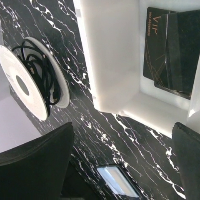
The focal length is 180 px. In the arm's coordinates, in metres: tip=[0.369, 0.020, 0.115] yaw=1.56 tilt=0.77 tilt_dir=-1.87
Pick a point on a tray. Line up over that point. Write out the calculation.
Tray: pixel (114, 62)
Going straight down, the gripper lands at: (179, 79)
Gap right in the image ≈ -0.060 m
Gap up in the image ≈ 0.016 m
Image right, in the arm's axes = (cos(yaw), sin(yaw)) = (cos(1.56), sin(1.56)) = (0.011, 1.000)
Image up, in the arm's axes = (-sin(yaw), cos(yaw)) = (-1.000, 0.011)
Move = gap right × image right + gap up × image up = -0.060 × (0.011, 1.000) + 0.016 × (-1.000, 0.011) = (-0.017, -0.060) m
Target = tip + move = (0.369, 0.020) + (-0.017, -0.060) = (0.352, -0.040) m
Length of the move = √((-0.017)² + (-0.060)²) = 0.062 m
Lined up already (within 0.02 m)? 0.062 ≥ 0.02, so no
